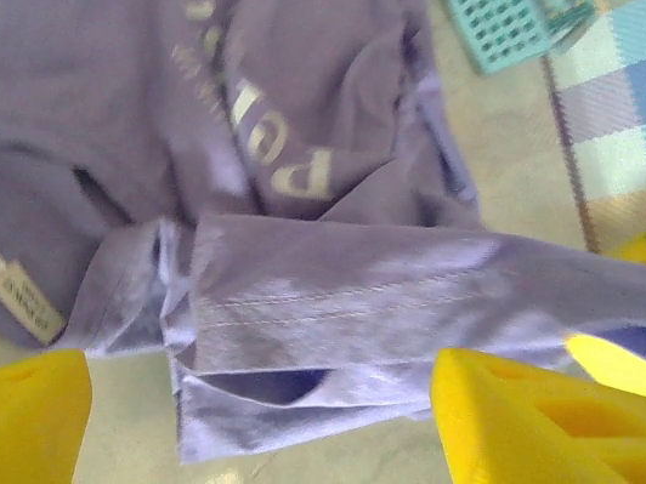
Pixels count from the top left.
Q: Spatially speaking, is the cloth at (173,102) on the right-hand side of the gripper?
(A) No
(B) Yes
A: (A)
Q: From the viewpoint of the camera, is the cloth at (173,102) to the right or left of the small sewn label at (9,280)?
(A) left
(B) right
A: (B)
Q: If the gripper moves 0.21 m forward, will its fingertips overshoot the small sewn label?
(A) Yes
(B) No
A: (A)
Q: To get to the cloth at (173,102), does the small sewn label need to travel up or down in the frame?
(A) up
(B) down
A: (A)
